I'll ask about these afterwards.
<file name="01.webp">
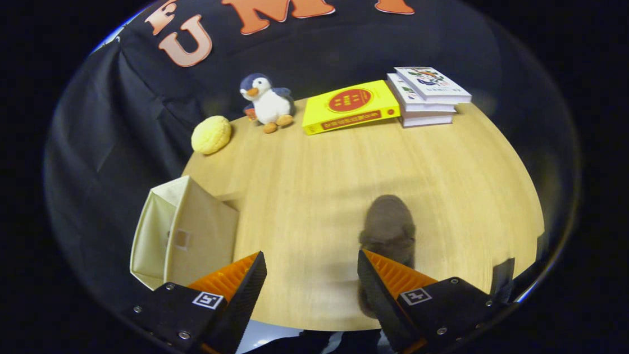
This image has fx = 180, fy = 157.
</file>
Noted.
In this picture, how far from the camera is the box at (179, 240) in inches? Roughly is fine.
around 9in
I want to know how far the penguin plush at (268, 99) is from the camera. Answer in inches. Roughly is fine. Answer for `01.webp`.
around 21in
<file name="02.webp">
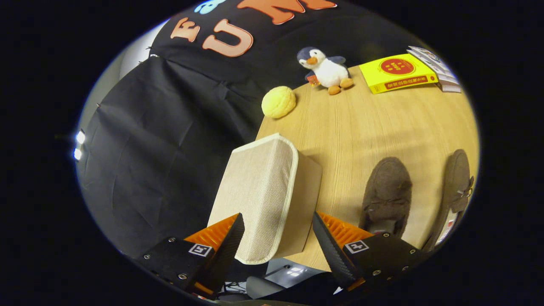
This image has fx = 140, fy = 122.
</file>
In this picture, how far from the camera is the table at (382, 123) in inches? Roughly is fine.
around 12in
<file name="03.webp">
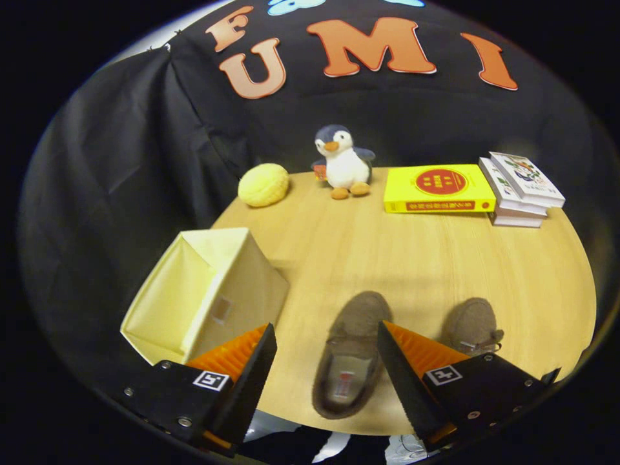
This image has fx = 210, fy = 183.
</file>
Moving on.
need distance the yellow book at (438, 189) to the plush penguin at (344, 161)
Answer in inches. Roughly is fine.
around 10in
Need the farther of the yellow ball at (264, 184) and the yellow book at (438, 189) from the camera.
the yellow ball
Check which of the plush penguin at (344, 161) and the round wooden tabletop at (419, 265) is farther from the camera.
the plush penguin
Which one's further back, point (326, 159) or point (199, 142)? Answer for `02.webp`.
point (199, 142)
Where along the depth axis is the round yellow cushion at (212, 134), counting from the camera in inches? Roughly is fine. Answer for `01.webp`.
around 23in
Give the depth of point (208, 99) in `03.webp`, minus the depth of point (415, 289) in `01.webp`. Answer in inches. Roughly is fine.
30in
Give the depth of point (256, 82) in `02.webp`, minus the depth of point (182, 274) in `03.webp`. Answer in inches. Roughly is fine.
23in
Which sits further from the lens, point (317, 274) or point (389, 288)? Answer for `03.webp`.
point (317, 274)
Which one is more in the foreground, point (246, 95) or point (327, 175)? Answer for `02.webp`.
point (327, 175)
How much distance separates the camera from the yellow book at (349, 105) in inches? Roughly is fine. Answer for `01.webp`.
around 18in
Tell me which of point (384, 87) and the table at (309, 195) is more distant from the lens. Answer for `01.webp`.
point (384, 87)
